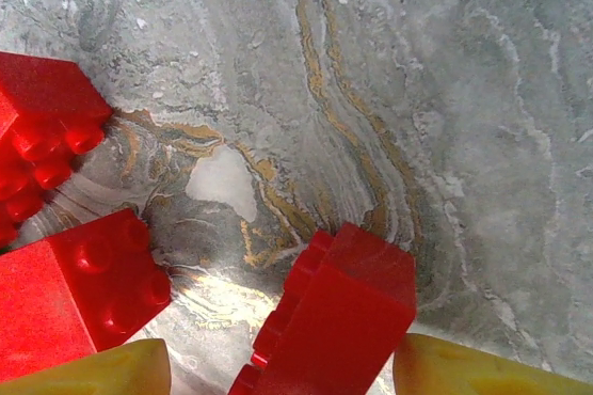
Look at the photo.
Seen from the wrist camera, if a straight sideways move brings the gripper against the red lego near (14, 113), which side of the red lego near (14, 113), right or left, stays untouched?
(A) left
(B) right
A
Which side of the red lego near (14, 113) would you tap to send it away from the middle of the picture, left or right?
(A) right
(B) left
A
